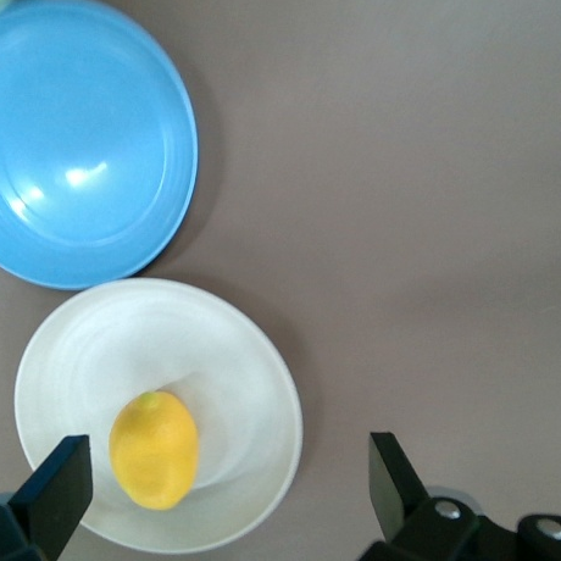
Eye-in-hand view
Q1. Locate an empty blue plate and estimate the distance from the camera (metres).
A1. column 64, row 134, 0.347 meters

